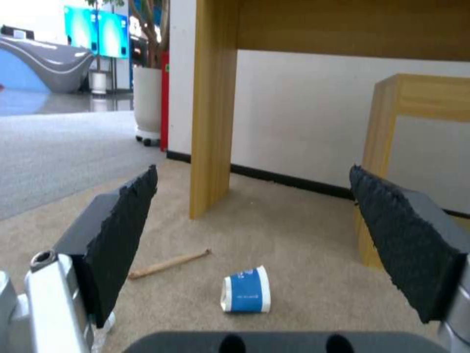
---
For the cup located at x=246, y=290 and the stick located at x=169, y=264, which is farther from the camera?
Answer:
I'd go with the stick.
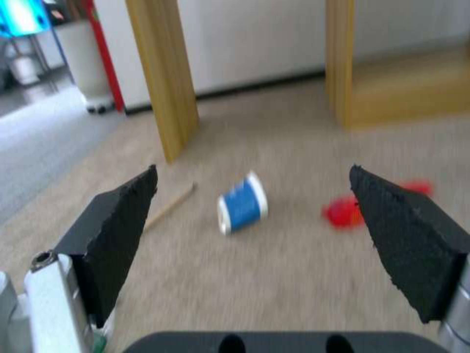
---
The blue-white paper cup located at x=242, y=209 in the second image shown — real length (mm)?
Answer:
close to 125 millimeters
